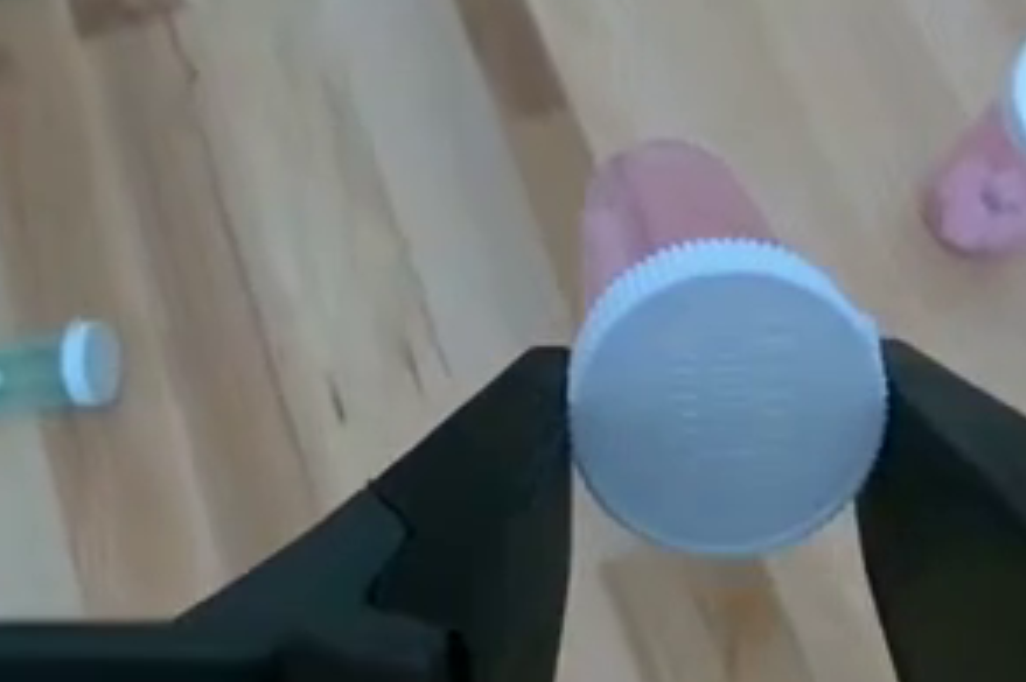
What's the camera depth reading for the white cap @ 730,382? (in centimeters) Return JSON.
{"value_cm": 9.3}
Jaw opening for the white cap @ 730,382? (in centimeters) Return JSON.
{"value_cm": 2.6}
